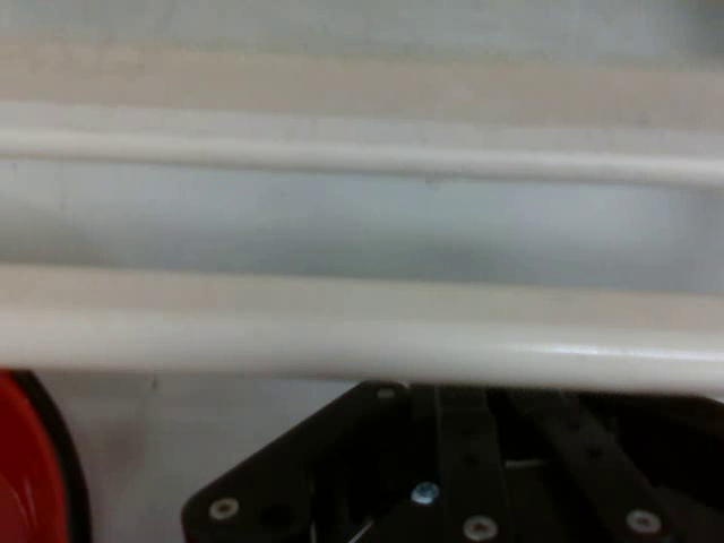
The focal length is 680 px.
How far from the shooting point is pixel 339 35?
0.24 metres

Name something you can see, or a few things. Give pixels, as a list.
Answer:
- black linkage [475,474]
- pale handle bar [362,352]

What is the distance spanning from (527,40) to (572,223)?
6.7 cm

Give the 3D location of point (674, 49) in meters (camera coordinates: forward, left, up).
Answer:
(0.246, -0.111, 0.079)

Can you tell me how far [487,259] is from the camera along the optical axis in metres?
0.24

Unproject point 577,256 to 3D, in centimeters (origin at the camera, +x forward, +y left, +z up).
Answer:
(24.5, -7.7, 0.5)

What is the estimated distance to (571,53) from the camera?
0.24m

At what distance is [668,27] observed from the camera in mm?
245

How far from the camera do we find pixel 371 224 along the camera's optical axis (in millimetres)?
244

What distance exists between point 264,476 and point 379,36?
0.584 ft

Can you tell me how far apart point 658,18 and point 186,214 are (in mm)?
182

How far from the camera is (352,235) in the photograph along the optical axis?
0.799 ft

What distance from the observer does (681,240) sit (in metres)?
0.25

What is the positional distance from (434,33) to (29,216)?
156 millimetres

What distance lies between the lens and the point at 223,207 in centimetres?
24.2
